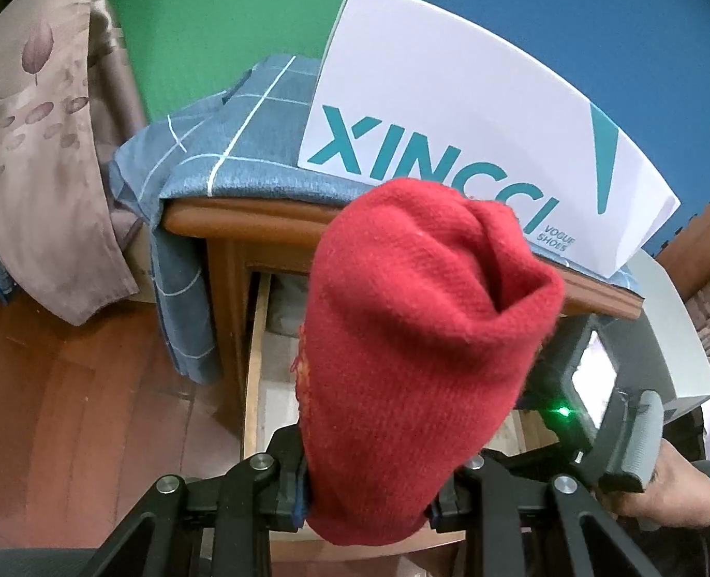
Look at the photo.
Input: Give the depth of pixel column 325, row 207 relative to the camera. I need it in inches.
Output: roughly 6.6 inches
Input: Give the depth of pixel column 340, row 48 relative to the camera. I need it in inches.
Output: roughly 4.8 inches
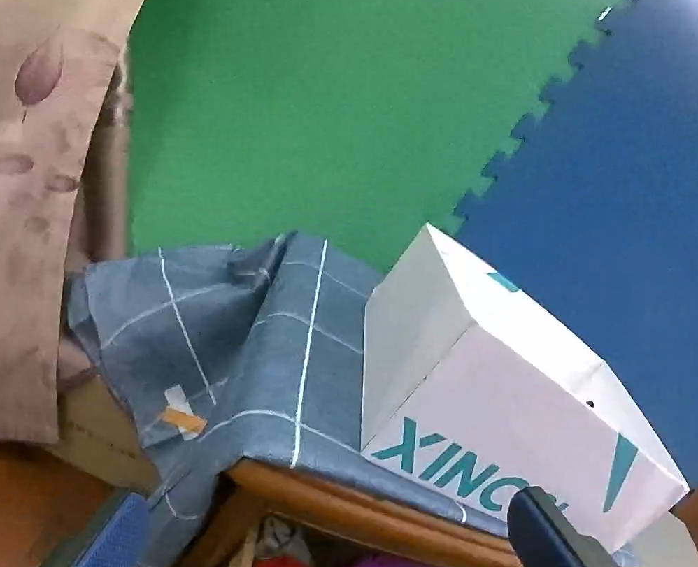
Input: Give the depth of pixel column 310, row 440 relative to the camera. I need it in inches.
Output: roughly 9.5 inches
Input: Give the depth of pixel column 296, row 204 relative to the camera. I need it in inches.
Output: roughly 25.0 inches
